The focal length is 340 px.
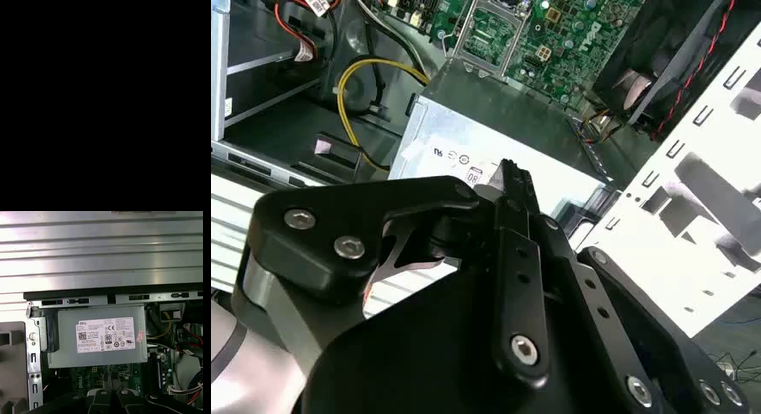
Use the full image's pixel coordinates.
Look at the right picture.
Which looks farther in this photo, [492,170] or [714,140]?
[714,140]

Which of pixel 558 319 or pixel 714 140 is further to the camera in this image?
pixel 714 140

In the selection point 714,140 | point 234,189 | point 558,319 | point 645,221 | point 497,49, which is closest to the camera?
point 558,319

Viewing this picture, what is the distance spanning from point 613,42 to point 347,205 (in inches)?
12.13

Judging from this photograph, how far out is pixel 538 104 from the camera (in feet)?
1.096

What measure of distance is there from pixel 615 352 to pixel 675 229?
1.231ft

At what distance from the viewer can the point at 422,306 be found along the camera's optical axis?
0.241 ft

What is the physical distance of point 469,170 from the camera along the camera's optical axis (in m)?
0.225

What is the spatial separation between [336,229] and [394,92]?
305 millimetres

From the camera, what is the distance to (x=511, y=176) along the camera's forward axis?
148 mm

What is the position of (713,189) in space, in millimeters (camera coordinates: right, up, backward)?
(233, 15, -344)

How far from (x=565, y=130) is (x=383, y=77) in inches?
7.46

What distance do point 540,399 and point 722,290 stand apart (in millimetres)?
547

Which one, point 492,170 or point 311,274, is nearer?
point 311,274

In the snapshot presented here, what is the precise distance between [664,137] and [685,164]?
0.214 metres

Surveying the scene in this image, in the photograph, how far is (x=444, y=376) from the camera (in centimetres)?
6.0

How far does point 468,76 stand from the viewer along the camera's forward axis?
291mm

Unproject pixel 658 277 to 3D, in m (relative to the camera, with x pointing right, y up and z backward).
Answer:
(0.245, -0.103, -0.478)

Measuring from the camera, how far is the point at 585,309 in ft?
0.261

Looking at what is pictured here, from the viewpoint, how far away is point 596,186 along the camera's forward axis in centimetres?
22.7

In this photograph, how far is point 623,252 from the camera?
1.496 ft

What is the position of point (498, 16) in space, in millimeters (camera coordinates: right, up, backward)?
(12, 167, -299)

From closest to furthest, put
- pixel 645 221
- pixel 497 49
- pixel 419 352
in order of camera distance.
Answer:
pixel 419 352 → pixel 497 49 → pixel 645 221
